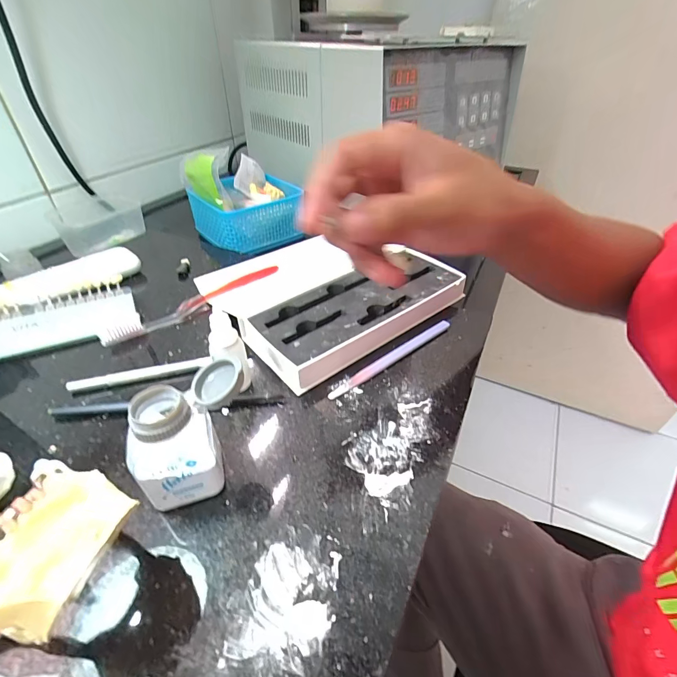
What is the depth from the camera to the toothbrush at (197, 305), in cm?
36.9
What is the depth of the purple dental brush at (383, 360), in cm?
31.2
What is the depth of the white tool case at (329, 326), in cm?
37.7
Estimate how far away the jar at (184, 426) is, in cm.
20.9
